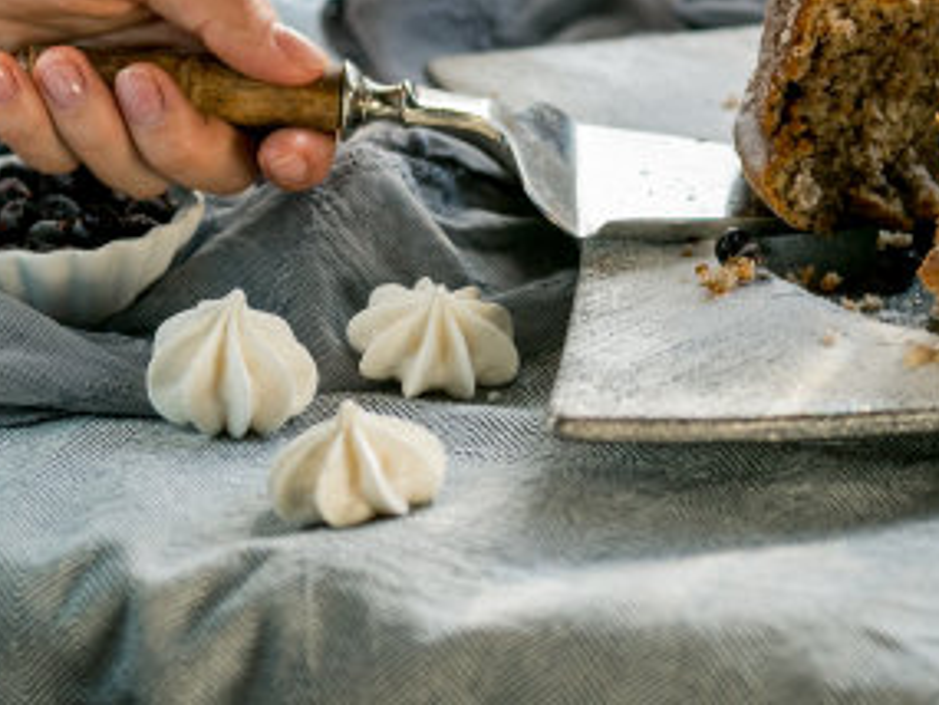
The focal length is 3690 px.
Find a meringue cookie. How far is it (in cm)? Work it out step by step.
Location: (357, 469)
Opposite edges: (271, 485), (443, 452)
Span in pixels = sqrt((443 - 271)^2 + (485 - 452)^2) = 175 px
Real span ≈ 4.6 cm
Distance = focal length * real span / span in pixels = 3690 * 4.6 / 175 = 97.0 cm
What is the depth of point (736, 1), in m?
1.246
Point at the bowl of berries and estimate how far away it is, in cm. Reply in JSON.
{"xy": [51, 232], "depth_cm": 108.5}
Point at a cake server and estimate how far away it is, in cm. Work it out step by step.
Location: (515, 140)
Opposite edges: (21, 54), (739, 199)
Span in pixels = sqrt((739 - 21)^2 + (199 - 54)^2) = 732 px
Real span ≈ 21.5 cm
Distance = focal length * real span / span in pixels = 3690 * 21.5 / 732 = 108.4 cm
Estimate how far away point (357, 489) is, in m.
0.979
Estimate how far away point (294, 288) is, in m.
1.080
